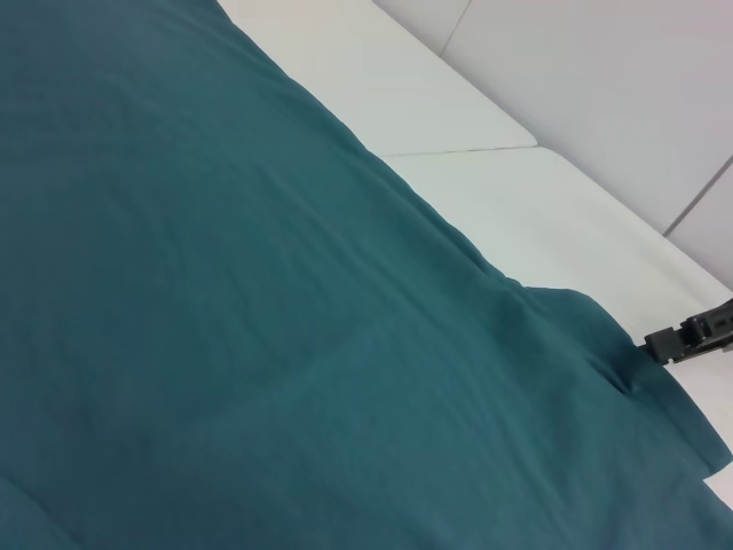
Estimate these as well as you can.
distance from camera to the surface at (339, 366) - 15 in.
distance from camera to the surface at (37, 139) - 16 in.
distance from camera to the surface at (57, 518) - 10 in.
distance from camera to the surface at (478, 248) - 22 in.
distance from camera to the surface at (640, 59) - 31 in.
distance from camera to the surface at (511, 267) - 22 in.
